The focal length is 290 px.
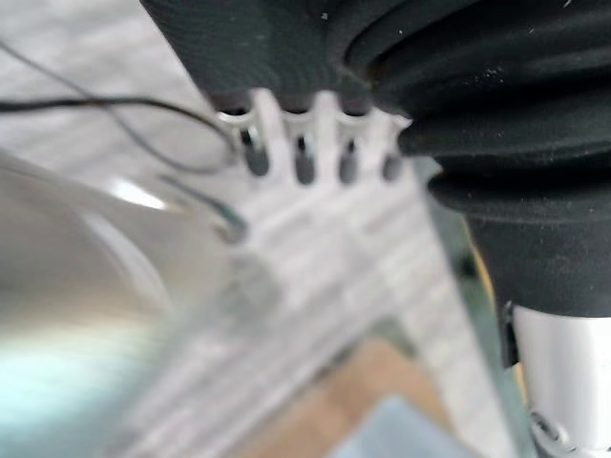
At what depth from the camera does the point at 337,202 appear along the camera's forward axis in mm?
625

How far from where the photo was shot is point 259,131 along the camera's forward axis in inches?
5.10

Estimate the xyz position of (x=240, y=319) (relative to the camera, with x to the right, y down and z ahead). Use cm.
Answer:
(-15.0, 16.1, 57.9)

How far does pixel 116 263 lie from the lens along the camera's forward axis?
16.4 cm

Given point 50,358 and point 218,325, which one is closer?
point 50,358

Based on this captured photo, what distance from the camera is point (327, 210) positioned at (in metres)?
0.620

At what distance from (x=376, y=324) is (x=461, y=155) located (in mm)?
711

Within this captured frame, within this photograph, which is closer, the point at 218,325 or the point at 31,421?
the point at 31,421

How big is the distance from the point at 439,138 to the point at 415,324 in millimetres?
798

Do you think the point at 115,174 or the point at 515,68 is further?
the point at 115,174

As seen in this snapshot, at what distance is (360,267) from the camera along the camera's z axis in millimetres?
676

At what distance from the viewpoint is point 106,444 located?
1.675 feet

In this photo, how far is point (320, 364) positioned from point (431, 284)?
14.13 inches

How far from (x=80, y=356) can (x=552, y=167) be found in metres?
0.203

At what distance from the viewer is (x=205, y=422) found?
0.583m

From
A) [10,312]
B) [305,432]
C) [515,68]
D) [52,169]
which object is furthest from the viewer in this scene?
[305,432]

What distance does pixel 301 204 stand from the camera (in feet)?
1.945

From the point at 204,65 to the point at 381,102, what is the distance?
0.162ft

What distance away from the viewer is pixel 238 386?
0.601 metres

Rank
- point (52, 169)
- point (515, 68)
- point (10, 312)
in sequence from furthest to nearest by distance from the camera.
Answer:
point (52, 169) → point (10, 312) → point (515, 68)

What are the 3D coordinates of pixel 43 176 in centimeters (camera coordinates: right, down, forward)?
(-15.0, -3.4, 15.9)

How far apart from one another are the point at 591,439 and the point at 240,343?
583mm

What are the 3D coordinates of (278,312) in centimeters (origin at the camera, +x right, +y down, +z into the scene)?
(-7.8, 15.7, 61.1)
